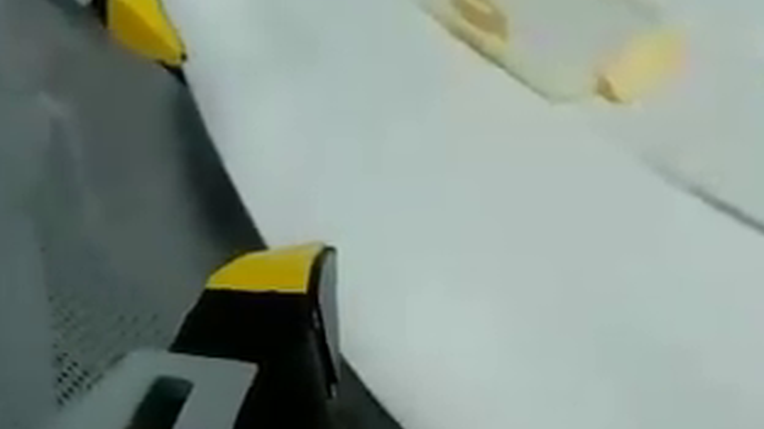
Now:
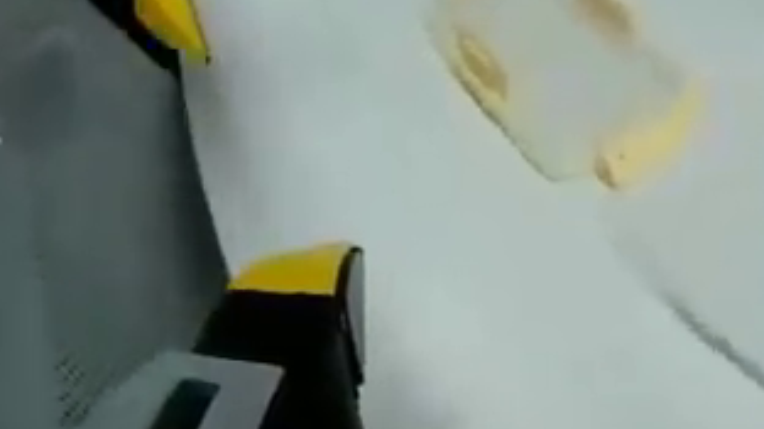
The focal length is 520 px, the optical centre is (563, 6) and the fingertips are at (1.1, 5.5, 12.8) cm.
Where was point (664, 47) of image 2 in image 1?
out of view
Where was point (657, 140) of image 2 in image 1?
[648, 62]
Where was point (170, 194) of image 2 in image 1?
[184, 168]
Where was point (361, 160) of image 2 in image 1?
[373, 110]
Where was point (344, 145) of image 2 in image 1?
[354, 101]
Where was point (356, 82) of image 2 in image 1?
[357, 49]
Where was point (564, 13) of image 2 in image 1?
out of view
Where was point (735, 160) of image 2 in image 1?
[723, 71]
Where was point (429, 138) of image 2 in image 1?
[437, 83]
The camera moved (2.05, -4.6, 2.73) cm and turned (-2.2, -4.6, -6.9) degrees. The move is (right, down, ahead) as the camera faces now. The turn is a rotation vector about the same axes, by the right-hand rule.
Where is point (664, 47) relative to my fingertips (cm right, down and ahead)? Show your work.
In image 1: out of view, so can't triangulate
Depth by eye ≈ 35.3 cm
Right of the camera ≈ 7.0 cm
Down from the camera ≈ 2.9 cm
From the fingertips = (right, down, depth) − fingertips = (7.0, 2.9, 35.3) − (1.1, 5.5, 12.8) = (5.9, -2.6, 22.5) cm
Between the fingers? no
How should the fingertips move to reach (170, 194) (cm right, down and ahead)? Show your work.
In image 1: (184, 168)
Lens distortion: too large to triangulate
Depth by eye ≈ 22.4 cm
Right of the camera ≈ -23.0 cm
Down from the camera ≈ 11.0 cm
From the fingertips = (right, down, depth) − fingertips = (-23.0, 11.0, 22.4) − (1.1, 5.5, 12.8) = (-24.1, 5.5, 9.6) cm
Between the fingers? no
